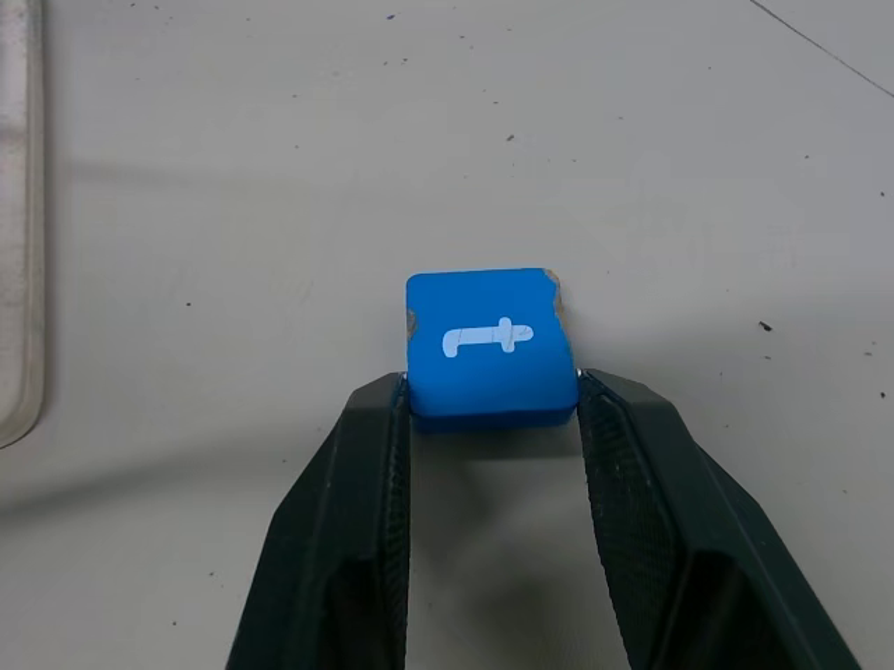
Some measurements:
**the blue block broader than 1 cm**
Yes

